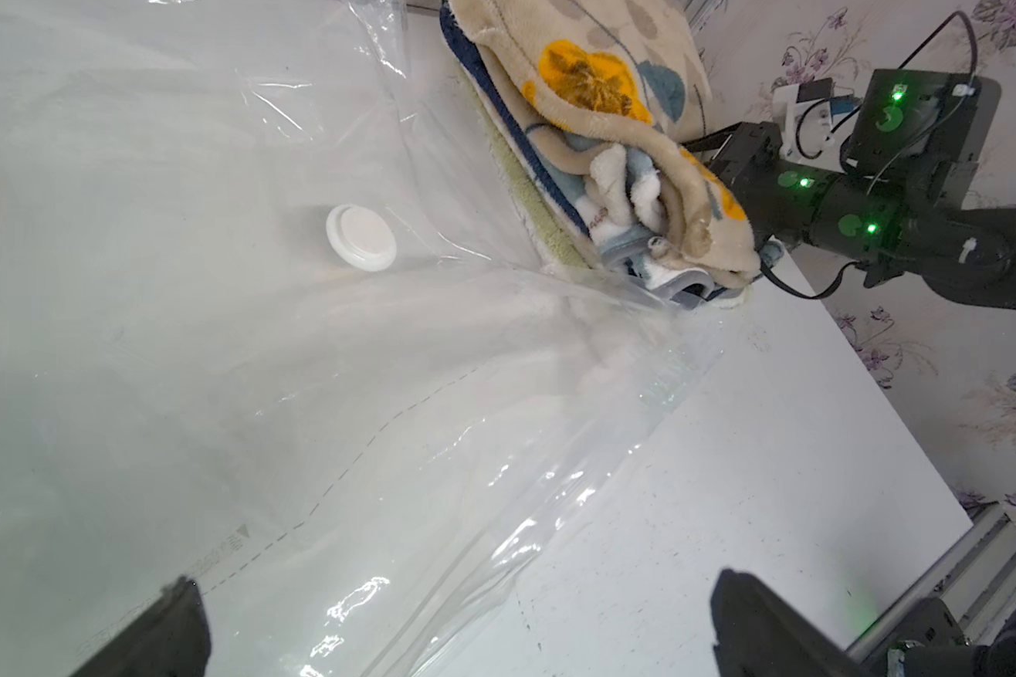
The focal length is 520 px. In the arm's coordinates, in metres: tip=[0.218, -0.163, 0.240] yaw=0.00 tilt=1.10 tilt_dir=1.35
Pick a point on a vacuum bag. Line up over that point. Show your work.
Vacuum bag: pixel (57, 268)
Going straight down, the gripper lands at: (300, 649)
Gap right in the image ≈ -0.176 m
Gap up in the image ≈ 0.183 m
Image right, in the arm's axes = (cos(yaw), sin(yaw)) = (cos(0.00), sin(0.00)) = (1.000, 0.000)
Image up, in the arm's axes = (-sin(yaw), cos(yaw)) = (0.000, 1.000)
Move = gap right × image right + gap up × image up = -0.176 × (1.000, 0.000) + 0.183 × (0.000, 1.000) = (-0.176, 0.183) m
Target = tip + move = (0.218, -0.163) + (-0.176, 0.183) = (0.042, 0.020) m
Distance to move = √((-0.176)² + 0.183²) = 0.254 m
Lined up before the move (within 0.02 m)? 0.254 ≥ 0.02, so no
